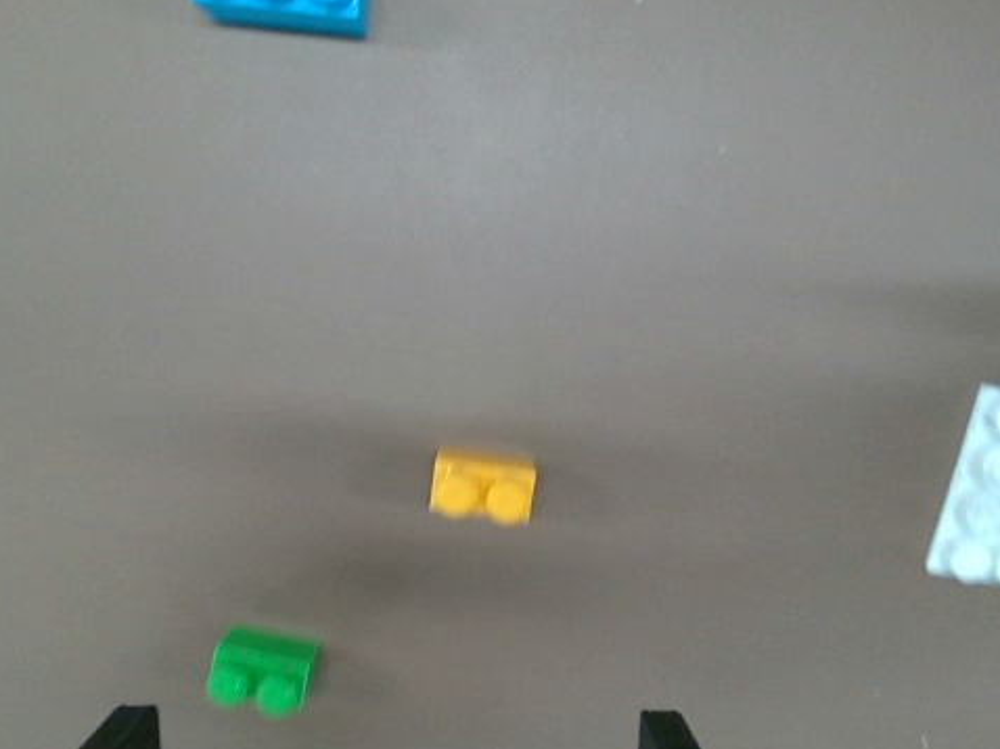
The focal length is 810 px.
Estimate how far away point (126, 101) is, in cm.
49.2
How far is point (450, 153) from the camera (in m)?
0.50
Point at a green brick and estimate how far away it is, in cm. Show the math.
Position in the image: (260, 664)
Edges: (214, 662), (308, 683)
Size in the image = sqrt((308 - 214)**2 + (683 - 662)**2) = 96 px
Real size ~ 6.3 cm
Depth = focal length * real size / size in the image = 810 * 6.3 / 96 = 53.2 cm
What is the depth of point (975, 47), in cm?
47.7
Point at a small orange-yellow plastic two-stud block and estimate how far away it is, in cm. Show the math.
Position in the image: (478, 484)
Edges: (434, 480), (531, 494)
Size in the image = sqrt((531 - 434)**2 + (494 - 480)**2) = 98 px
Real size ~ 6.0 cm
Depth = focal length * real size / size in the image = 810 * 6.0 / 98 = 49.6 cm
